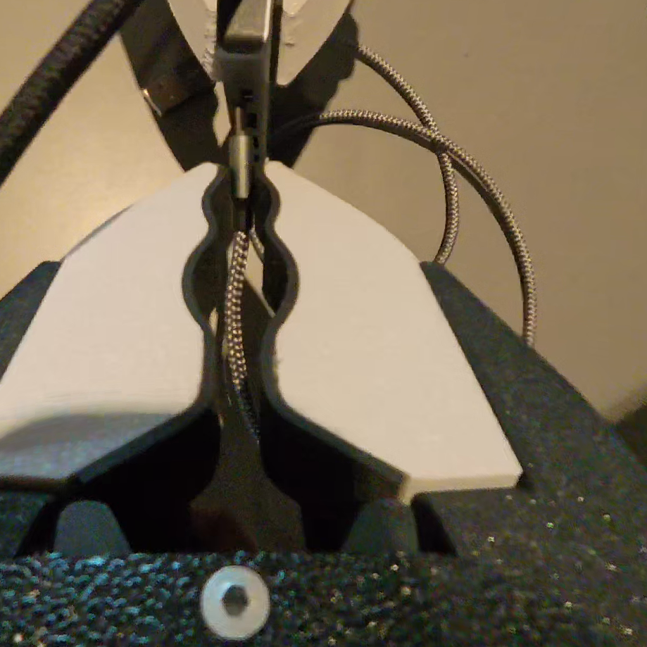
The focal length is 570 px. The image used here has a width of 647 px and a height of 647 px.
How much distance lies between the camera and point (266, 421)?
7.9 centimetres

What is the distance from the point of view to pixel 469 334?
0.089 metres

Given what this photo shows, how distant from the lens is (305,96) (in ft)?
0.721

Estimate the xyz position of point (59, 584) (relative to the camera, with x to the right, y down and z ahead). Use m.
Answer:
(-0.024, 0.023, 0.053)

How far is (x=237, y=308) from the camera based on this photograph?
0.674 ft

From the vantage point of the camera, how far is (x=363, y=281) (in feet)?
0.313

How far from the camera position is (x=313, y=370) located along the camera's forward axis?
81mm

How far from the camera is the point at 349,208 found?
11.3 cm

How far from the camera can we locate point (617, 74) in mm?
268

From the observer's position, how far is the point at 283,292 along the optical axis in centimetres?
9.9
